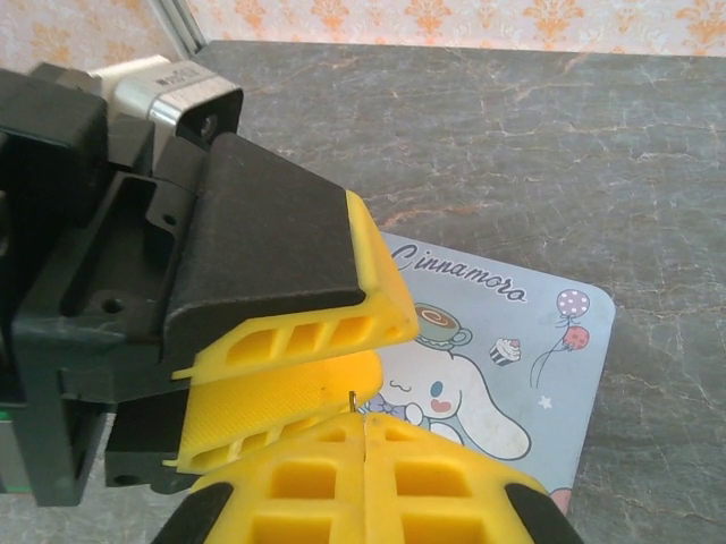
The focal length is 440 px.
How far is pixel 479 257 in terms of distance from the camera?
0.26m

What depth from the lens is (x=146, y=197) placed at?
9.6 cm

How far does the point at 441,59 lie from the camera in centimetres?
52.4

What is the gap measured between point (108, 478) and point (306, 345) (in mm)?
61

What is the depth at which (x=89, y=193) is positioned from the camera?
0.08 metres

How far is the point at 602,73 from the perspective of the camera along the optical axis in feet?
1.46

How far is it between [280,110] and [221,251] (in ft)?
1.63

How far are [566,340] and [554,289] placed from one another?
3.0 cm

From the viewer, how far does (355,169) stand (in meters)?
0.44

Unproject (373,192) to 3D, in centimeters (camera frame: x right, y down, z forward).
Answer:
(0.6, -7.1, 41.6)

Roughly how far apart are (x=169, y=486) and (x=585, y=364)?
0.18 metres

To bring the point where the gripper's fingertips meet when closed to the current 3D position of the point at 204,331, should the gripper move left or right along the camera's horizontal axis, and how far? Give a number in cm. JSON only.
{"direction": "left", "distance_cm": 2.8}

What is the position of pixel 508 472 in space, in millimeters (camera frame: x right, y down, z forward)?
(22, 31, 68)

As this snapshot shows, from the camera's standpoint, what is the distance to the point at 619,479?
0.24 m

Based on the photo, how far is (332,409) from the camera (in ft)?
0.42

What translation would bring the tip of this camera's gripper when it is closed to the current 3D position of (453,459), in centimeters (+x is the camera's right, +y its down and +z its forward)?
(1.3, -0.4, -2.2)

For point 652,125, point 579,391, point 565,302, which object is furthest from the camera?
point 652,125

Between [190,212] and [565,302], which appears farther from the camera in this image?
[565,302]

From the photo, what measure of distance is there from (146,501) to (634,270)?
36.9cm

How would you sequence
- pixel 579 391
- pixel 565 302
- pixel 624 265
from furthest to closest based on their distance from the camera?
1. pixel 624 265
2. pixel 565 302
3. pixel 579 391

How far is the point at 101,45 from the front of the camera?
0.64m

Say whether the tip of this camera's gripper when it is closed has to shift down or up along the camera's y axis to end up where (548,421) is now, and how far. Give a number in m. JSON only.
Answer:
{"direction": "down", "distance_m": 0.033}

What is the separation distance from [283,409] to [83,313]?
0.06 m

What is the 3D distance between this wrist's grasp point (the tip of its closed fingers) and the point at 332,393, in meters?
0.04

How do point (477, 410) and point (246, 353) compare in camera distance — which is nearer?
point (246, 353)

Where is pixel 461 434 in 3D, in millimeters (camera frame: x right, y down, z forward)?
(43, 76, 202)

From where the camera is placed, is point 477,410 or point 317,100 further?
point 317,100
